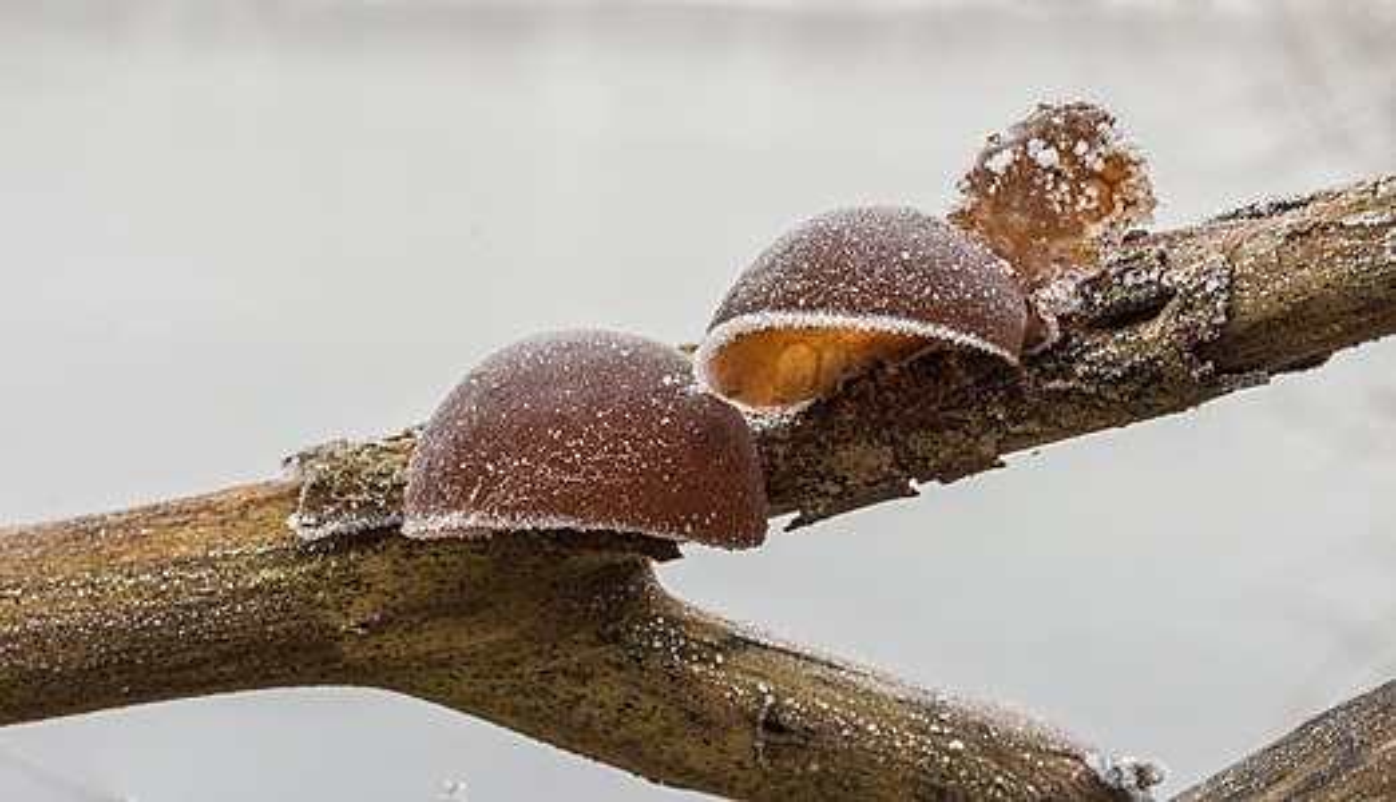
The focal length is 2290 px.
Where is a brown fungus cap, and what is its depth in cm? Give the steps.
Pixel: (587, 447)
Opposite edges: (418, 442), (755, 455)
Span in pixels = √((755 - 418)² + (455 - 442)²) = 337 px
True span ≈ 3.8 cm
Distance from the camera = focal length × true span / span in pixels = 2290 × 3.8 / 337 = 25.8 cm
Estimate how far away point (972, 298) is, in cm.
25.2
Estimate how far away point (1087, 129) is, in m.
0.275
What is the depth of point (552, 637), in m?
0.301
